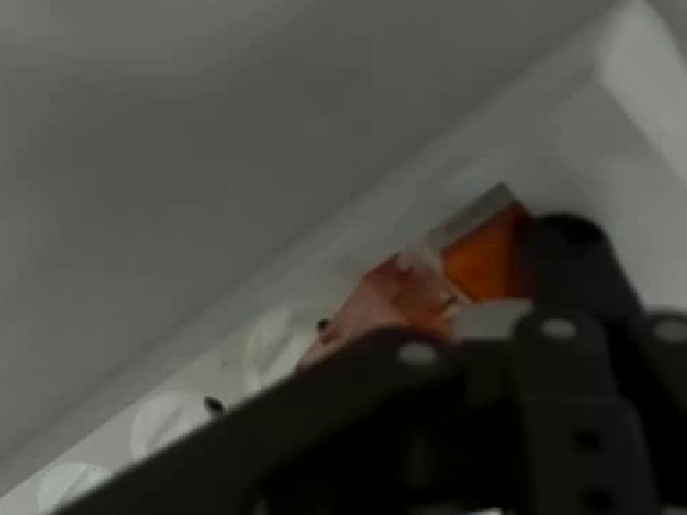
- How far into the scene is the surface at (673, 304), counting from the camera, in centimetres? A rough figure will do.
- Estimated at 17 centimetres.
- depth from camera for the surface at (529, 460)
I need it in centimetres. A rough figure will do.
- I'd say 10 centimetres.
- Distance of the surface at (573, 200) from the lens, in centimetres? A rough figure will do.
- Its depth is about 17 centimetres.
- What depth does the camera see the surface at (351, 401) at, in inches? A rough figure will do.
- Roughly 4 inches.
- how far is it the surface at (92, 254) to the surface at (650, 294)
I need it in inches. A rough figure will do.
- Roughly 6 inches in a straight line.
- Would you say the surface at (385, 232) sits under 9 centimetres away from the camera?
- no
